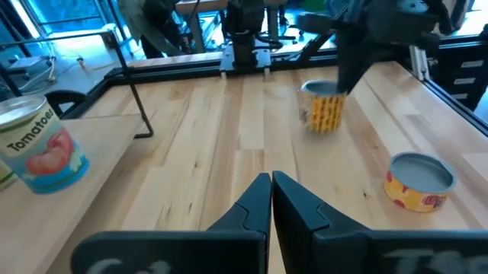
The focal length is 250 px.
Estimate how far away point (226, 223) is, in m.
0.06
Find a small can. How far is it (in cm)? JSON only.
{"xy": [321, 98], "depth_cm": 35.6}
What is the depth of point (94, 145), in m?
0.36
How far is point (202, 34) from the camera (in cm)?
182.7
